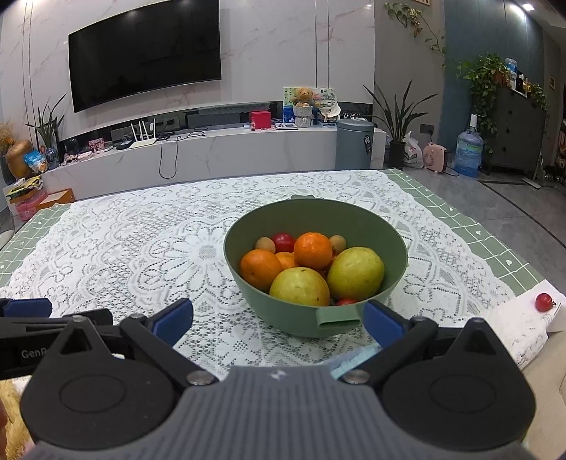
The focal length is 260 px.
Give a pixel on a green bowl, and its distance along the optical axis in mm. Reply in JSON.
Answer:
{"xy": [389, 240], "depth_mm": 297}

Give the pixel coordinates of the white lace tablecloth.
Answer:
(142,247)

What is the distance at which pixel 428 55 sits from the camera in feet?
5.394

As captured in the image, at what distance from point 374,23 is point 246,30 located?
3.375 feet

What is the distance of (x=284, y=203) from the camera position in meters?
0.359

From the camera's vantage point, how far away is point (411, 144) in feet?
6.295

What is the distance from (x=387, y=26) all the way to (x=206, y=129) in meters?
1.738

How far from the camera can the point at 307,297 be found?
25.1cm

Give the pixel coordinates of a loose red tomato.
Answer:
(544,302)

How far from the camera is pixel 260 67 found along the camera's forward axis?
5.418 ft

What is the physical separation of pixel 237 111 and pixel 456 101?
6.785 feet

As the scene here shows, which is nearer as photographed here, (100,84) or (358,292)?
(358,292)

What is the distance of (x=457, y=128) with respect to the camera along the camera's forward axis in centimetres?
203.8

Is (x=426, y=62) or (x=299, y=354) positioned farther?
(x=426, y=62)

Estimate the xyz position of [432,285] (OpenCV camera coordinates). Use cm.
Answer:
(21.5, 6.5, 32.3)

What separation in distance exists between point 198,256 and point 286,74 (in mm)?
1819

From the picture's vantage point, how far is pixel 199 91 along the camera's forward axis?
168.0 centimetres

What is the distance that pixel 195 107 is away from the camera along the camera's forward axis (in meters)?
1.747

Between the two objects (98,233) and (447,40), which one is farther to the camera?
(447,40)

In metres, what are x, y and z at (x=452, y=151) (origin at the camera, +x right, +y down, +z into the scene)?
(1.761, -0.882, 2.170)
